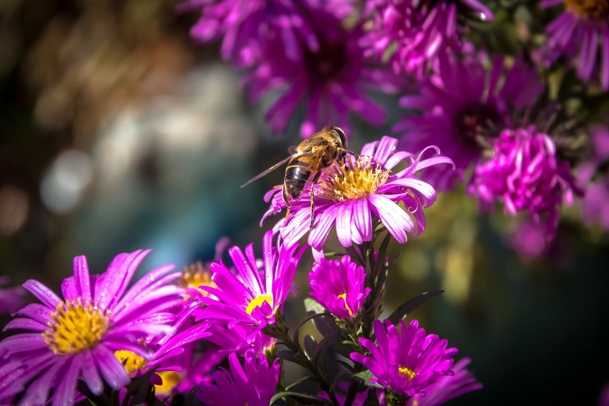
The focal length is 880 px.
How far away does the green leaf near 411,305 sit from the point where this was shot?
~12.5 cm
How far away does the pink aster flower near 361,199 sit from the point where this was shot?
~13.1 cm
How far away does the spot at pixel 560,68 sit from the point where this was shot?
~17.7 cm
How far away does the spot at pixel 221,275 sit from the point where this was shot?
~12.5 cm
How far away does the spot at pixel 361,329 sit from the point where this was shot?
~12.6 cm
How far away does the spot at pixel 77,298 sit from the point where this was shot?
~13.2 cm
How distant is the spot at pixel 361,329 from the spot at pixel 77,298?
~4.3 cm
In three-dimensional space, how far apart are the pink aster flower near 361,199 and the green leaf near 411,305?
~1.8 cm
